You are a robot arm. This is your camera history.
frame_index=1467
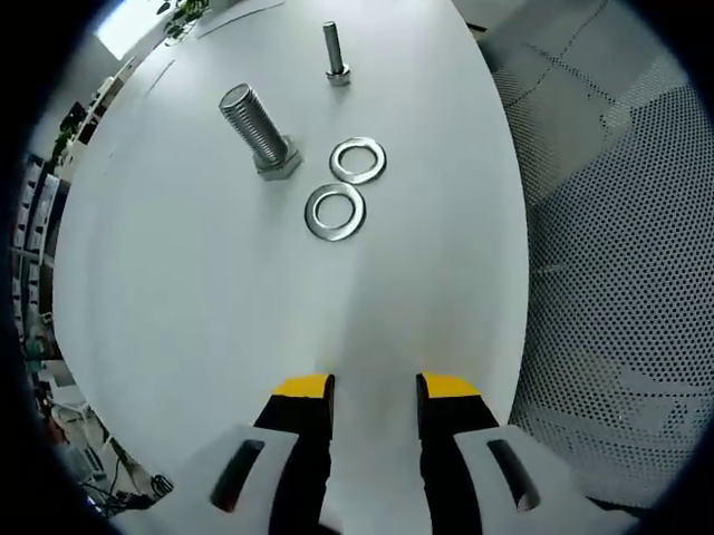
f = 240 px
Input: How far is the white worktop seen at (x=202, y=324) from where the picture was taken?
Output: roughly 13.1 centimetres
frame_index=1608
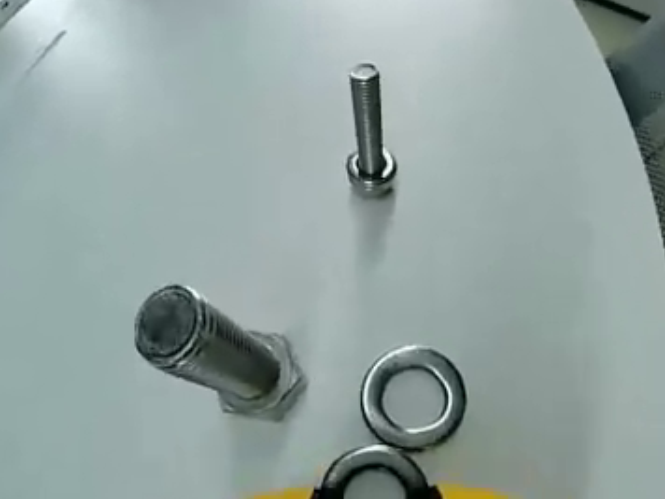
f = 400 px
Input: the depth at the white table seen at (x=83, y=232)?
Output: roughly 18.7 centimetres
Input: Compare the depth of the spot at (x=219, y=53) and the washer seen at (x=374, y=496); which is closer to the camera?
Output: the washer seen at (x=374, y=496)
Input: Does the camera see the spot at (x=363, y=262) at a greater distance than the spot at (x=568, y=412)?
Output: yes
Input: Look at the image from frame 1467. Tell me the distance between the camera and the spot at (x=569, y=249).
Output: roughly 12.1 centimetres
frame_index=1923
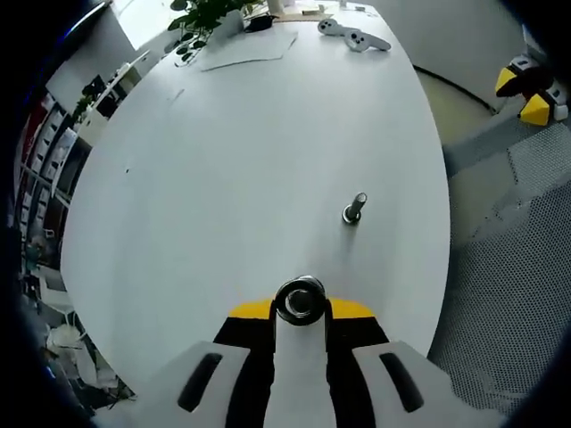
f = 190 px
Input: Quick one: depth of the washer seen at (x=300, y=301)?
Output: roughly 12.6 centimetres
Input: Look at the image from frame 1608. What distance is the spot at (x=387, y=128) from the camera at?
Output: roughly 18.5 centimetres
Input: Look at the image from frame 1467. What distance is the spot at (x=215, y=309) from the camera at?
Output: roughly 13.1 centimetres
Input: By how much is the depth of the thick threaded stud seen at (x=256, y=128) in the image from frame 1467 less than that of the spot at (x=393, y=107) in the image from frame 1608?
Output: 9.6 centimetres
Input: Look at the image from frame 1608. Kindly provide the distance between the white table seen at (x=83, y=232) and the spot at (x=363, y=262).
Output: roughly 15.4 centimetres
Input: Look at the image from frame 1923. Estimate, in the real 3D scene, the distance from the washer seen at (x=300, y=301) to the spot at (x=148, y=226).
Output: roughly 26.5 centimetres
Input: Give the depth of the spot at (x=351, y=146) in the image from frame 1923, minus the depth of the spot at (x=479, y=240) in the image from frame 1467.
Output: 9.8 centimetres
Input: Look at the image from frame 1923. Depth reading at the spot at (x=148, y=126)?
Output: roughly 31.9 centimetres
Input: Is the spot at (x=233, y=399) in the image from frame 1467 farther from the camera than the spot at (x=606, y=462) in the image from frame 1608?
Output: yes
